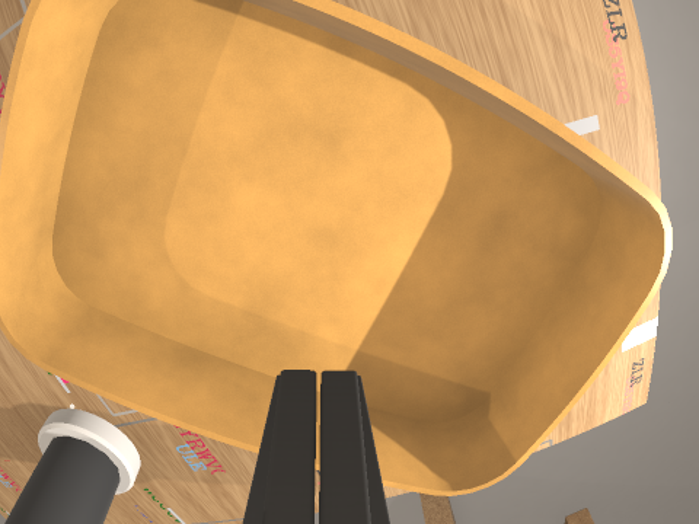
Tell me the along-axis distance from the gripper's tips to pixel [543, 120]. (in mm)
That'd be 98 mm.

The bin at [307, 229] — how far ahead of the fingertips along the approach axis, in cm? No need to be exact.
About 16 cm.

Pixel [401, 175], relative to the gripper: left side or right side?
That's right.

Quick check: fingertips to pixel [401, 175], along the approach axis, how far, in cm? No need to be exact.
Approximately 16 cm.

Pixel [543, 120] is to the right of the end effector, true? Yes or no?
yes

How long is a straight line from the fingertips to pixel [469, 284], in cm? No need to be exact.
That's about 19 cm.

